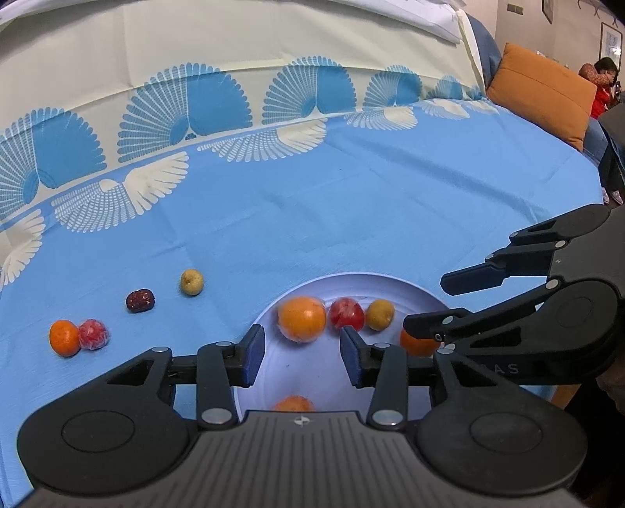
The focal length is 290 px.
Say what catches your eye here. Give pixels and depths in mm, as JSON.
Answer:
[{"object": "loose orange", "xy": [63, 337], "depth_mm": 207}]

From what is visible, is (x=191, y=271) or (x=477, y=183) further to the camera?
(x=477, y=183)

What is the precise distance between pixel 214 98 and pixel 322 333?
0.476 m

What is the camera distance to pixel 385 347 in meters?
0.102

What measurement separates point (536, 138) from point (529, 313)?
3.312 feet

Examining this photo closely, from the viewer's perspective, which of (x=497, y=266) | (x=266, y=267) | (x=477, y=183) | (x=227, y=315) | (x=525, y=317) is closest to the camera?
(x=525, y=317)

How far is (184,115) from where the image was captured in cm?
45.9

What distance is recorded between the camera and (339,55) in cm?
56.7

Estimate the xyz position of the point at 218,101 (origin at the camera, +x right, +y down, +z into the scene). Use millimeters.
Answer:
(-165, -307, 482)

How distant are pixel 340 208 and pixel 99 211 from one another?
1.255 ft

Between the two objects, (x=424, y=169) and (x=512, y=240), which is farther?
(x=424, y=169)

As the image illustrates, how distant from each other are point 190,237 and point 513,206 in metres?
0.491

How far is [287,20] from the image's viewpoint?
46.1 cm

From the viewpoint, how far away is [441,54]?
0.746m

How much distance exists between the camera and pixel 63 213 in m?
0.371

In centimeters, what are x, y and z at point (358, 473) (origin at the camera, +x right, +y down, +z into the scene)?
(1.0, 4.1, 4.4)

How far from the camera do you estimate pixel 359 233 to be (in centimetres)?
34.6

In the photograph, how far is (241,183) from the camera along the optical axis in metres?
0.421
